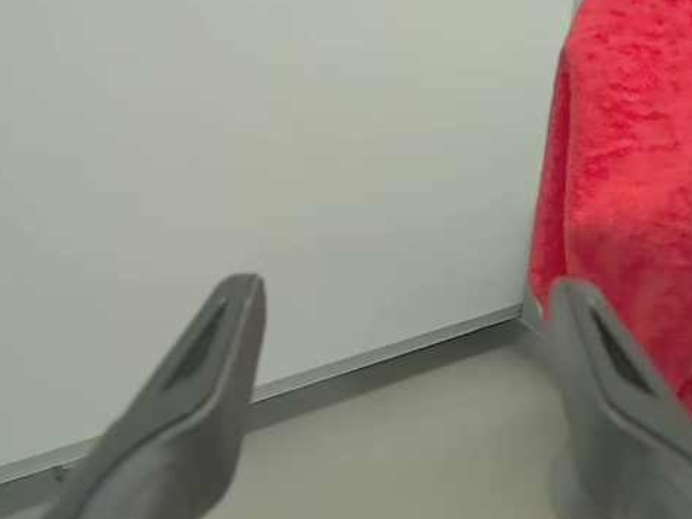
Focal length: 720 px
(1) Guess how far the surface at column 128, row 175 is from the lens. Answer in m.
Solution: About 0.595 meters from the camera.
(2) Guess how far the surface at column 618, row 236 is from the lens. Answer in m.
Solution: About 0.177 meters from the camera.
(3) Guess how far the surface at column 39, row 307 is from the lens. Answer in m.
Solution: About 0.610 meters from the camera.
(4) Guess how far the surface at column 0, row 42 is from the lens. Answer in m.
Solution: About 0.508 meters from the camera.
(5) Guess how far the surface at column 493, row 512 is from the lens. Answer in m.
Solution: About 0.713 meters from the camera.
